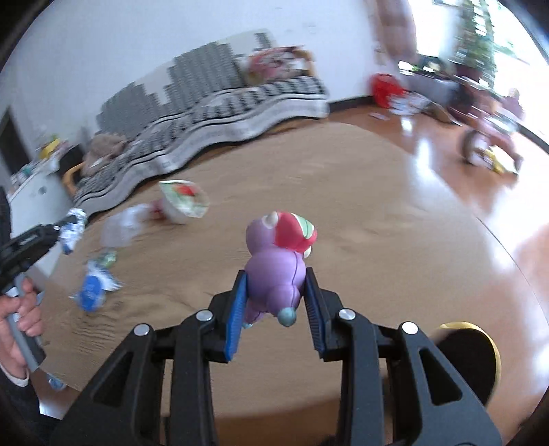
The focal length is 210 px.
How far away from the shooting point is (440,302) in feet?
0.515

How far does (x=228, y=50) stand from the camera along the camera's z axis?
105.8 centimetres

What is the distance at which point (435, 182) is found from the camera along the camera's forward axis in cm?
26.8

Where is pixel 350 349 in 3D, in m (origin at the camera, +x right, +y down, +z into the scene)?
(0.025, 0.041, 0.058)

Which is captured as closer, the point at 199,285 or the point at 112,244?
the point at 199,285

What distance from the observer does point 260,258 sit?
0.372 feet

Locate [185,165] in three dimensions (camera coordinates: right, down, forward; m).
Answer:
(-0.451, -0.299, 0.950)

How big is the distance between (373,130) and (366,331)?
64.89 inches

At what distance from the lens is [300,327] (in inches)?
7.44

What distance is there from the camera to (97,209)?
2.974ft

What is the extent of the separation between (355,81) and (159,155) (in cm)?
183.8

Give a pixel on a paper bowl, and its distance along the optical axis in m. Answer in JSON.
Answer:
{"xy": [183, 201], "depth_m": 0.325}

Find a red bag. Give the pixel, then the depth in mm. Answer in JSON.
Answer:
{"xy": [384, 87], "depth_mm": 1497}

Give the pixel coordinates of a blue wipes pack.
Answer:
[92,292]

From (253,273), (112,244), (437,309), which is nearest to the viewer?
(253,273)

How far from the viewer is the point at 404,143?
1.139 meters

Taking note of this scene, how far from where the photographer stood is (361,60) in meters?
1.419

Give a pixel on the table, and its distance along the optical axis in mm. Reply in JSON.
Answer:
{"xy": [377, 213], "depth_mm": 260}

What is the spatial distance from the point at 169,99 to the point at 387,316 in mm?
1608

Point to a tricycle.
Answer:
(487,140)

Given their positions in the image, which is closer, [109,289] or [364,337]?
[364,337]
